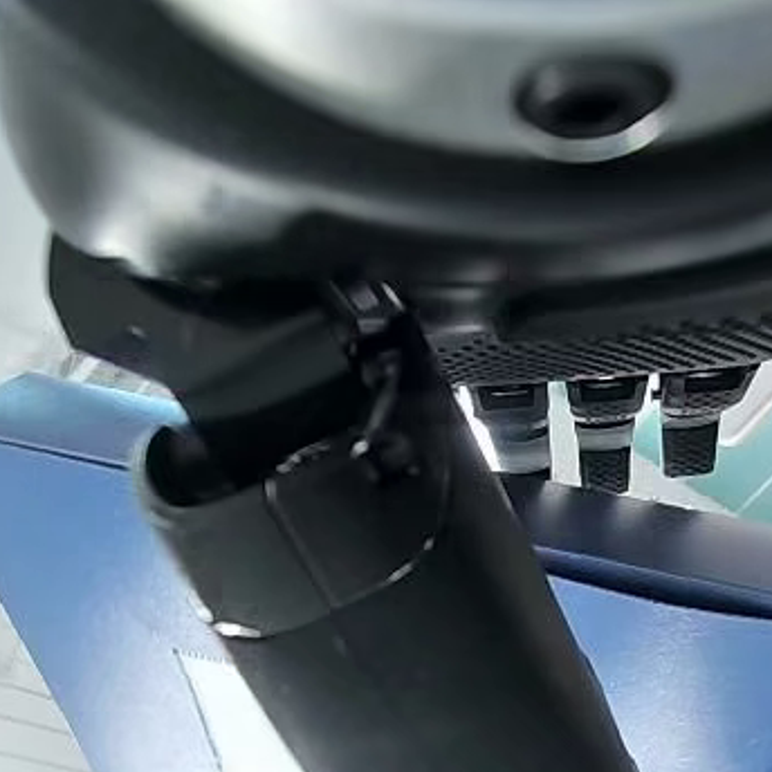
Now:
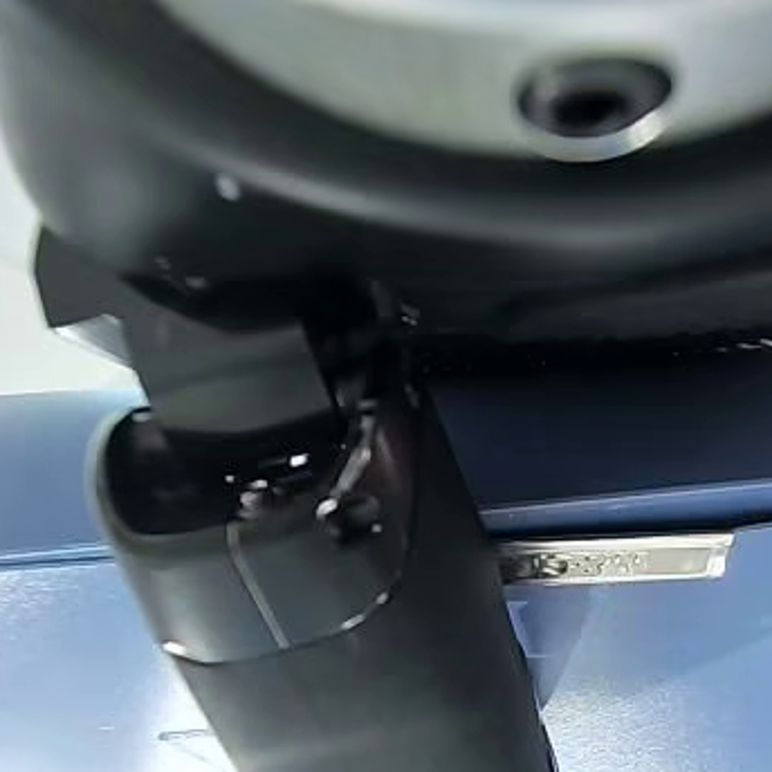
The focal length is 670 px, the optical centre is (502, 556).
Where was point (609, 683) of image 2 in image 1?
hidden
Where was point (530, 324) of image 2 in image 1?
on the gripper
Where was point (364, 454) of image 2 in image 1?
moved
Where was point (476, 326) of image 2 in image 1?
on the gripper
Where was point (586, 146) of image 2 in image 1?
on the gripper
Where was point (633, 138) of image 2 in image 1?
on the gripper
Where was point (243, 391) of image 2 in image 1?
on the gripper
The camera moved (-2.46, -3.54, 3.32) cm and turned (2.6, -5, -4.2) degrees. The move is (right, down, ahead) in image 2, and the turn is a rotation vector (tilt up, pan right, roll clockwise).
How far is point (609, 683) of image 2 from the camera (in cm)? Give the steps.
Same point in image 1: hidden, so can't triangulate
Estimated depth ≈ 11.3 cm
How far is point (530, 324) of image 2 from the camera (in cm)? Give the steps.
Same point in image 1: it moves with the camera, so can't triangulate
Estimated depth ≈ 7.2 cm
